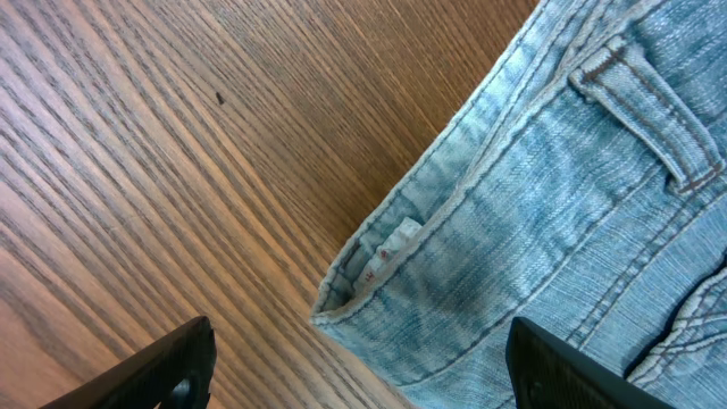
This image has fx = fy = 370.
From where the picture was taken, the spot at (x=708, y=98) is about 140 mm away.
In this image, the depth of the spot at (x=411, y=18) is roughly 132 mm.
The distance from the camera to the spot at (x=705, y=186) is 151 mm.
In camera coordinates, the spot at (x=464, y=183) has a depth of 141 mm.
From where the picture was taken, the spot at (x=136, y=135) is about 133 mm away.
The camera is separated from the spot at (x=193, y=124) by 134 mm.
